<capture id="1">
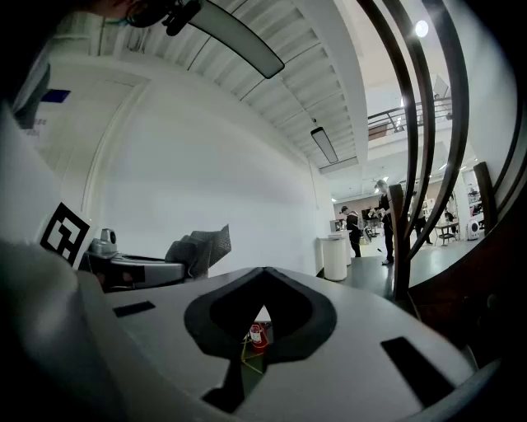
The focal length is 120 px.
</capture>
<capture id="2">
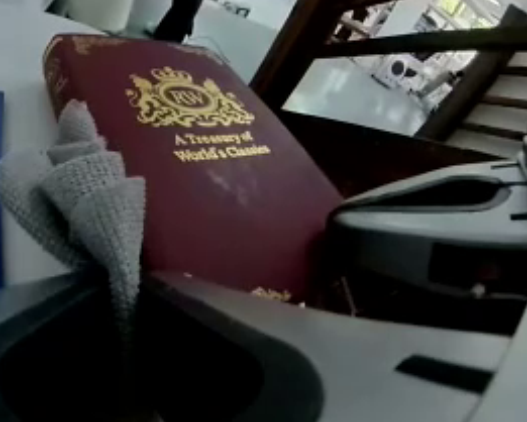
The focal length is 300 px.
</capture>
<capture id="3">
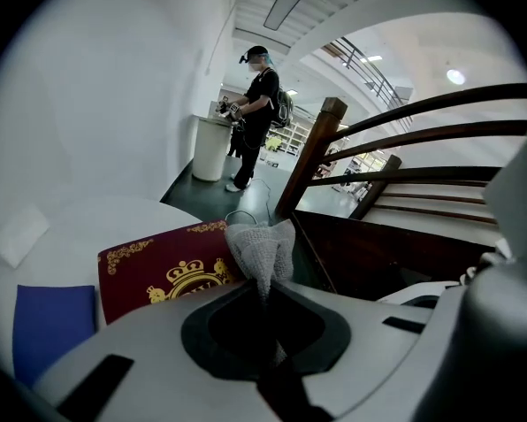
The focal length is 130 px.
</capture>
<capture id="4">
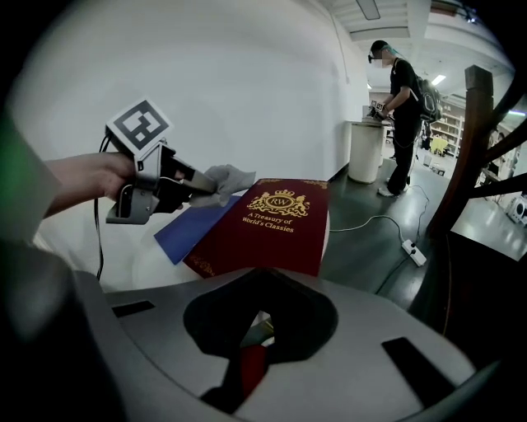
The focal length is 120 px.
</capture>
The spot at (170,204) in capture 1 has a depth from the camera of 0.62 m.
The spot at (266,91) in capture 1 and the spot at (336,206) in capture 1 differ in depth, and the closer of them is the spot at (266,91) in capture 1.
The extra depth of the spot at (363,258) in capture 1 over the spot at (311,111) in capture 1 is 0.88 m.
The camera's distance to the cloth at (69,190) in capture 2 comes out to 0.09 m.
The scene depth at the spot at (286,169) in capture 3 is 3.75 m.
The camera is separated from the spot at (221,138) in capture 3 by 1.37 m.
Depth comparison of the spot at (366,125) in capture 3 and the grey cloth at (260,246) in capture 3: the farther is the spot at (366,125) in capture 3.
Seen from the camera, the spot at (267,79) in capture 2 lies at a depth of 1.41 m.
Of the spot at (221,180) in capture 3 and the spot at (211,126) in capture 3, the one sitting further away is the spot at (221,180) in capture 3.
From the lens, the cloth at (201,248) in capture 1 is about 0.17 m away.
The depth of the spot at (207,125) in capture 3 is 1.23 m.
